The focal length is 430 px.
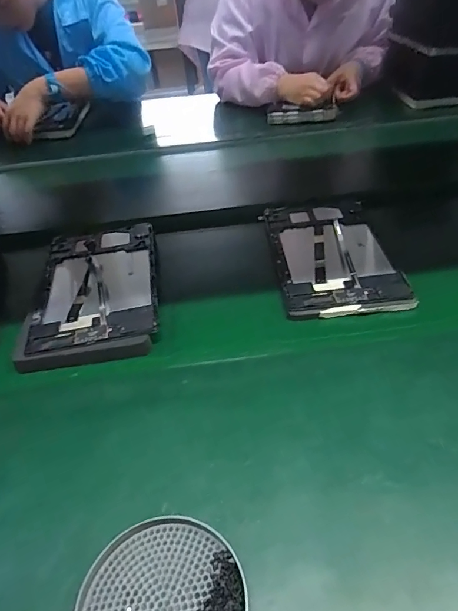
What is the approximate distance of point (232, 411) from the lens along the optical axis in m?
0.413

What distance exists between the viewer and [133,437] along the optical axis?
40.1 centimetres

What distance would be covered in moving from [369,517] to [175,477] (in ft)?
0.524

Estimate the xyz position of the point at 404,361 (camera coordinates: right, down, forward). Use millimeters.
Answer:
(181, 58, 441)

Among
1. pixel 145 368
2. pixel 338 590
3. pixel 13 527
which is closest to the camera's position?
pixel 338 590

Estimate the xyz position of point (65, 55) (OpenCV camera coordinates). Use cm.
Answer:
(-41.4, -63.3, 108.2)

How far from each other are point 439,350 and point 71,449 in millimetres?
381

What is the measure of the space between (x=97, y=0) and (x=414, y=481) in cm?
120.7

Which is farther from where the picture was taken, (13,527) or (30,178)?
(30,178)

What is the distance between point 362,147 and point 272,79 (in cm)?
30.0

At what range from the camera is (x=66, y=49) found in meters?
1.076

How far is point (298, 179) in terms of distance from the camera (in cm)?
89.7

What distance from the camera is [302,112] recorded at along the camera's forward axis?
976 millimetres

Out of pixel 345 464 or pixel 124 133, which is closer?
pixel 345 464

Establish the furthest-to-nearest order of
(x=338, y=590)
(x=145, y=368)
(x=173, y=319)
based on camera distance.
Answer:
(x=173, y=319) > (x=145, y=368) > (x=338, y=590)

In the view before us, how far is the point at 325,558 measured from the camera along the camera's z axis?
308mm

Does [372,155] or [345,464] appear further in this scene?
[372,155]

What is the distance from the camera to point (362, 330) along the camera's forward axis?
19.18 inches

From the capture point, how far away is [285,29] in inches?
42.75

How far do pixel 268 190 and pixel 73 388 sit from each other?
2.015ft

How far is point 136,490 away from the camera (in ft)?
1.190

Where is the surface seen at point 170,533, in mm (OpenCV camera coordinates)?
(-45, 174, 326)

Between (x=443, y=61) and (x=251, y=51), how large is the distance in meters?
0.471
